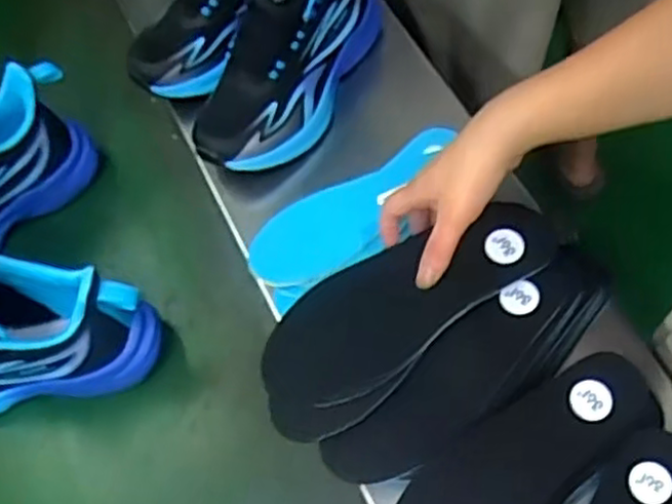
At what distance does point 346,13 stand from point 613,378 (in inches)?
15.96

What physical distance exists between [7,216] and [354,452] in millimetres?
384

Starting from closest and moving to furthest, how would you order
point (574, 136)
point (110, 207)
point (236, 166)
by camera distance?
point (574, 136)
point (236, 166)
point (110, 207)

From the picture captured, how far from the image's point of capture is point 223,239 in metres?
0.67

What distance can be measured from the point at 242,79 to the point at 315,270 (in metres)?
0.17

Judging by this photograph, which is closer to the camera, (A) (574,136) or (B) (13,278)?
(A) (574,136)

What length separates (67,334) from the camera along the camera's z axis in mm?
538

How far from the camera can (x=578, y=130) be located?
1.446 feet

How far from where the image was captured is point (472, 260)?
1.718ft

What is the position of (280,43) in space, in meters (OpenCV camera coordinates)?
(-0.045, -0.173, 0.630)

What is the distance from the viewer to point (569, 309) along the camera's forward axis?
513 millimetres

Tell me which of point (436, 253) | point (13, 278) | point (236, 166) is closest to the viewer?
point (436, 253)

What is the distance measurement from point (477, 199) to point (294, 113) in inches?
9.32

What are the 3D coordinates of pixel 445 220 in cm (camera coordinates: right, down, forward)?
(7.5, -2.1, 49.1)

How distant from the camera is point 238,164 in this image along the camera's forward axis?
0.63 meters

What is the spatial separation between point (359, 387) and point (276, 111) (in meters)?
0.27

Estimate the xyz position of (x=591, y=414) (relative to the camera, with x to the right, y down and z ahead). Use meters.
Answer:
(0.171, 0.108, 0.467)

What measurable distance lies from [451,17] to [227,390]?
2.208 ft

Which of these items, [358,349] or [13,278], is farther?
[13,278]

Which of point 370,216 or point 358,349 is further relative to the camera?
point 370,216

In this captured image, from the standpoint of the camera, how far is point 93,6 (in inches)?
33.64

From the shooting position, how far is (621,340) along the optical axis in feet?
1.79

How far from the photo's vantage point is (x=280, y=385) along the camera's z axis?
0.51m
